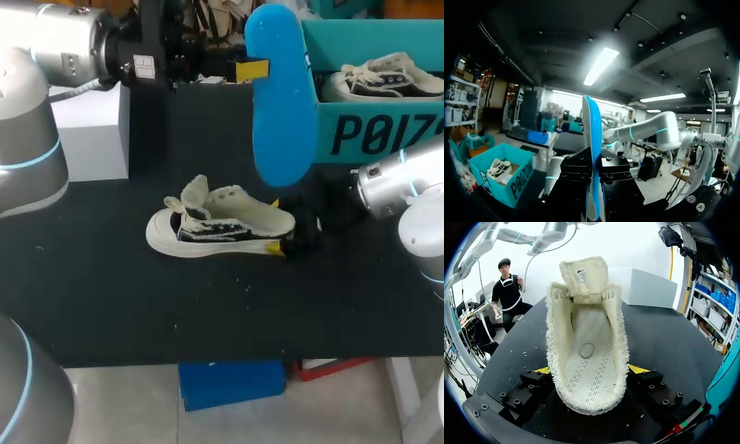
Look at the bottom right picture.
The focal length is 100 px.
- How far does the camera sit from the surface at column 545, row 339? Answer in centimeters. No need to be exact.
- 17cm from the camera.
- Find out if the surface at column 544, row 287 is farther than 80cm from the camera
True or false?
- true
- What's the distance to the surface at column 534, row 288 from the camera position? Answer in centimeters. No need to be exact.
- Depth: 139cm.
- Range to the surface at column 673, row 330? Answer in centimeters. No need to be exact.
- The camera is 21cm from the surface at column 673, row 330.
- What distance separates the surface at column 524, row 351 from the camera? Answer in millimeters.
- Approximately 143mm.
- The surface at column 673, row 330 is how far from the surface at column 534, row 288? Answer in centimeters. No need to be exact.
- ~191cm
